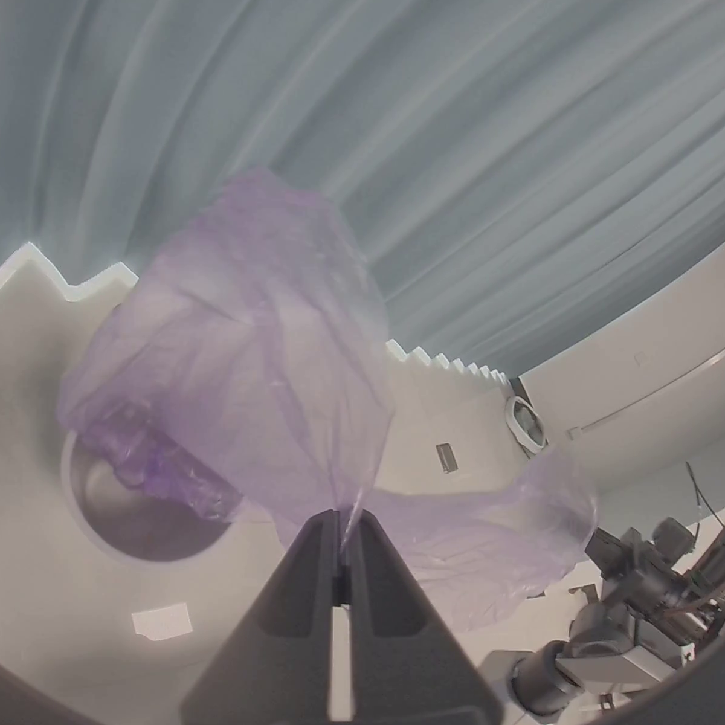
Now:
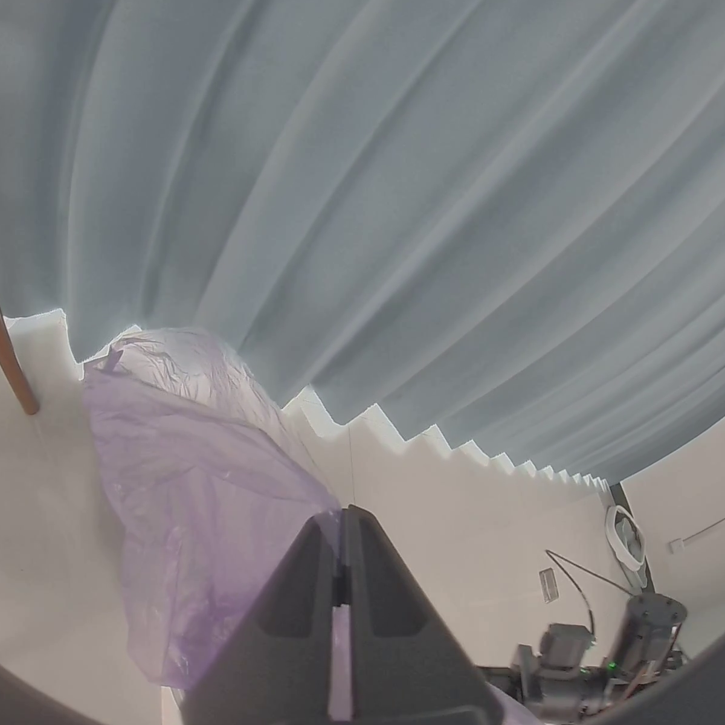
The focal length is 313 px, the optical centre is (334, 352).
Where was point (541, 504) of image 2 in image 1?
[436, 389]
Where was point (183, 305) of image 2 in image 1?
[68, 212]
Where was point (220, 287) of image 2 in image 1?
[96, 188]
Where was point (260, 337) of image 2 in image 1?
[142, 235]
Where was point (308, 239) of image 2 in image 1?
[169, 139]
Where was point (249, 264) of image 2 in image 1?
[119, 165]
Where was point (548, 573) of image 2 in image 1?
[446, 447]
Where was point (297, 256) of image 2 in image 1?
[162, 156]
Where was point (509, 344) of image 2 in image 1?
[368, 226]
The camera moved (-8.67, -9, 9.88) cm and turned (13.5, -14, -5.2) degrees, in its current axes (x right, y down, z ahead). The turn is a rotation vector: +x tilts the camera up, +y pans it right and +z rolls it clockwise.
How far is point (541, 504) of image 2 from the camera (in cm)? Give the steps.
Same point in image 1: (436, 389)
Lens distortion: too large to triangulate
Depth by eye ≈ 101.1 cm
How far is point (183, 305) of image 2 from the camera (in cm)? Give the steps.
Same point in image 1: (68, 212)
Lens distortion: too large to triangulate
Depth by eye ≈ 45.7 cm
